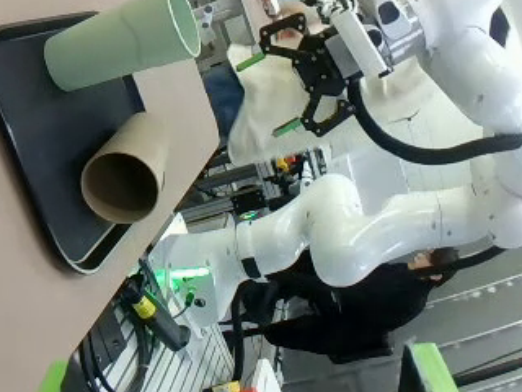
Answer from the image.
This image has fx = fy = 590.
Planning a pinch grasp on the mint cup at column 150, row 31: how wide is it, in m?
Somewhere near 0.073 m.
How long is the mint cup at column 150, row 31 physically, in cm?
17.3 cm.
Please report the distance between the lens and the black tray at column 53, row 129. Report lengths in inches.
24.0 in from the camera.
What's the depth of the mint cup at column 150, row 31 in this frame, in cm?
Roughly 58.3 cm from the viewpoint.
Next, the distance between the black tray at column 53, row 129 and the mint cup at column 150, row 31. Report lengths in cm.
14.7 cm or so.
